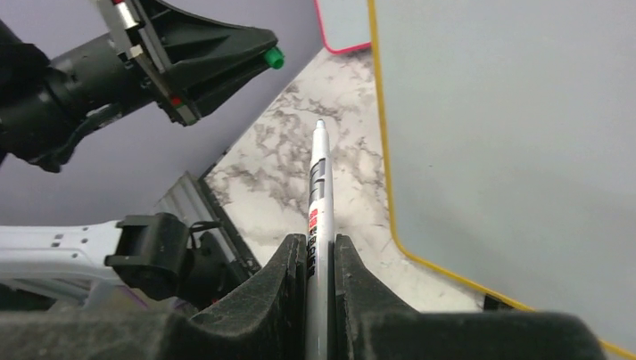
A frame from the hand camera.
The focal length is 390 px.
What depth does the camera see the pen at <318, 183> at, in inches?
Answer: about 6.4 in
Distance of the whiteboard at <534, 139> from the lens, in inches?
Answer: about 9.2 in
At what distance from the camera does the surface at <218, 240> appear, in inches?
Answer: about 23.4 in
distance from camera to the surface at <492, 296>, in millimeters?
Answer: about 305 mm
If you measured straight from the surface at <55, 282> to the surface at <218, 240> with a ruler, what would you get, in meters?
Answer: about 0.291 m
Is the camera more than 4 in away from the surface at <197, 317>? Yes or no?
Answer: no
